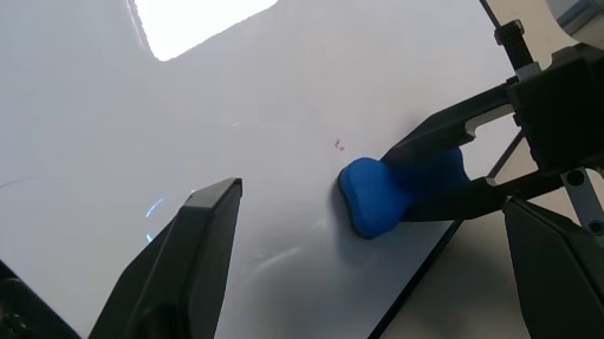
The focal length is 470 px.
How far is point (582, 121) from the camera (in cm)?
18.6
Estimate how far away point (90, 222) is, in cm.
17.9
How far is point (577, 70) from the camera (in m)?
0.186
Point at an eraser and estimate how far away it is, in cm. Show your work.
Position in the image: (372, 199)
Edge pixels: (346, 205), (463, 165)
Span in the image = √((463 - 346)² + (205 - 165)²) = 124 px
Real span ≈ 6.8 cm
Distance = focal length × real span / span in the image = 470 × 6.8 / 124 = 25.8 cm
